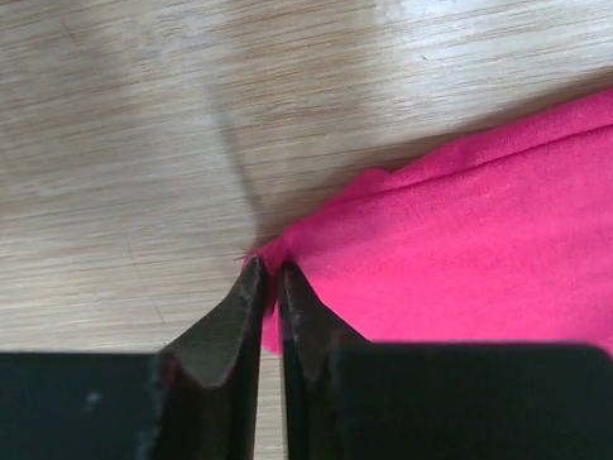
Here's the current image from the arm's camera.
Give an estimate of the distance between the point at (20, 300) and the point at (436, 264). Answer in centimetres. A rough figure will do. Return JSON. Answer: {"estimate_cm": 15}
What depth does the camera see the point at (573, 123) at, in centimetres? A rough figure will do. Return JSON. Answer: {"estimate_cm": 11}
For this photo, is the point at (20, 300) or the point at (400, 200) closer to the camera? Return JSON. Answer: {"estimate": "point at (400, 200)"}
Now find how far the point at (573, 123) is from the point at (72, 192). Answer in centimetres. A rough figure will do. Return JSON. Answer: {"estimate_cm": 13}
Depth to the point at (436, 264), please. Answer in centimetres. A rough figure will do. Return JSON. Answer: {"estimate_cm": 15}
distance from camera to the point at (72, 192), in centimetres? A rough figure will do. Return JSON. Answer: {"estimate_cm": 14}
